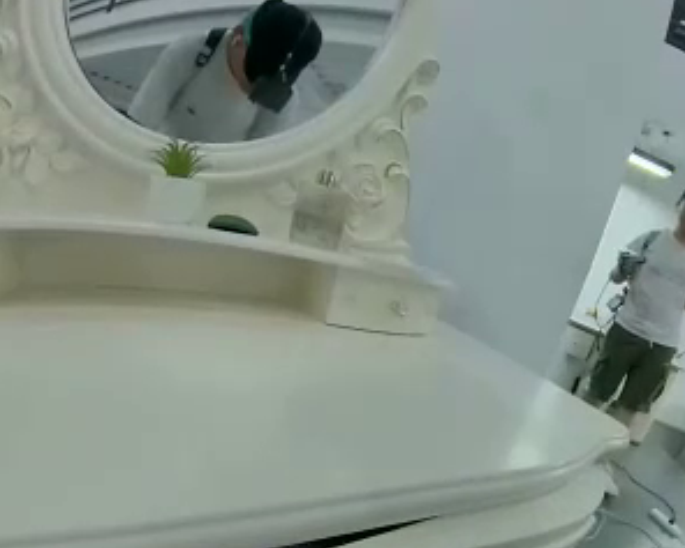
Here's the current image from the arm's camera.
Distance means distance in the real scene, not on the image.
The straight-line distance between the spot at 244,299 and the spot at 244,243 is 12.0 centimetres.
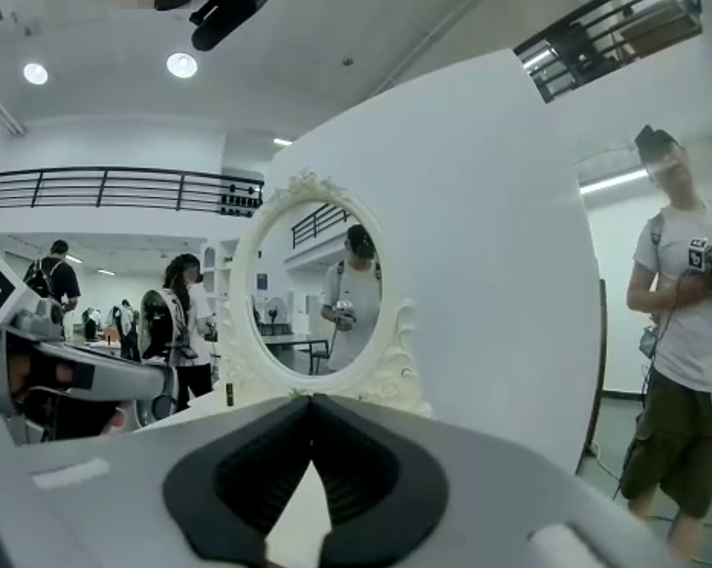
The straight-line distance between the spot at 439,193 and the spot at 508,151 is 27.9 centimetres.
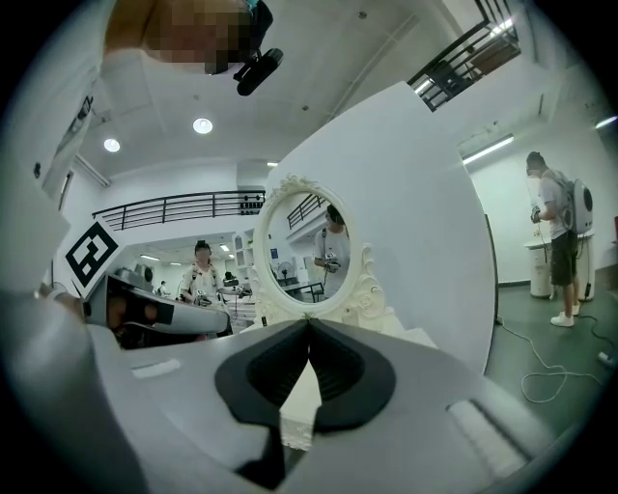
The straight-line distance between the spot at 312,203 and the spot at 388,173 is 46.2 centimetres.
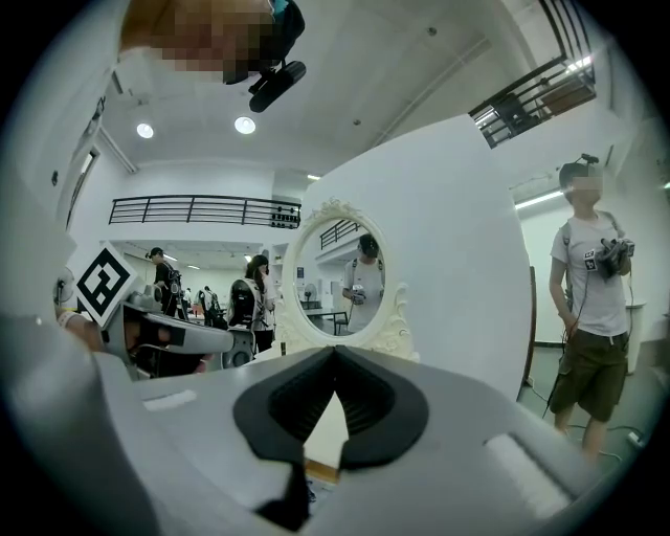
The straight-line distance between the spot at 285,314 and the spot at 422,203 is 95.2 centimetres.
